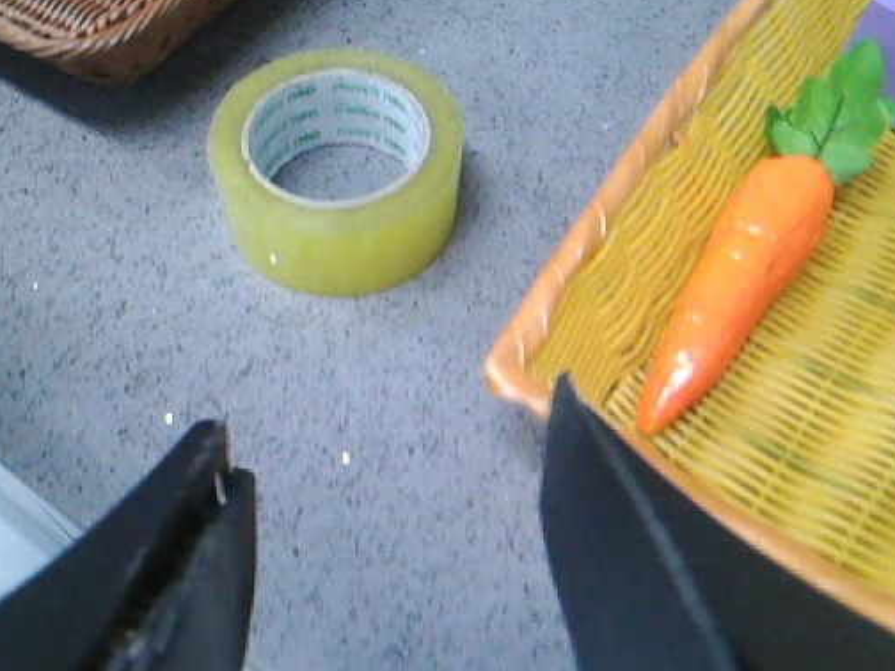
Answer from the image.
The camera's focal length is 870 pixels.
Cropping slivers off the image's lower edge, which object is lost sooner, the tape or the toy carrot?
the toy carrot
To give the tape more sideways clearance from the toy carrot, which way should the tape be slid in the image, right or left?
left
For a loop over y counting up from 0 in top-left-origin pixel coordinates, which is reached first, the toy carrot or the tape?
the tape
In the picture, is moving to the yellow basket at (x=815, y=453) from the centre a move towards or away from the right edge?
towards
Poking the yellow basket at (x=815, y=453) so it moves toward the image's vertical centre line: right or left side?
right
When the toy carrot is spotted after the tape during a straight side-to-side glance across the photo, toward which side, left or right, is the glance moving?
right
